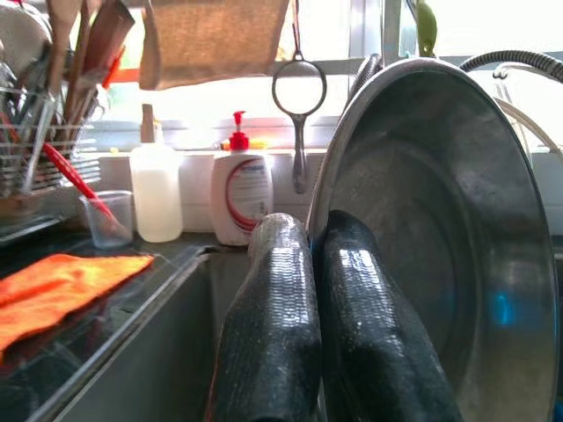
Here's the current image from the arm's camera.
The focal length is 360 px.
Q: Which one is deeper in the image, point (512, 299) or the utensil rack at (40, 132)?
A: the utensil rack at (40, 132)
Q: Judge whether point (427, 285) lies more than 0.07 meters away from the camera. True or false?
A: true
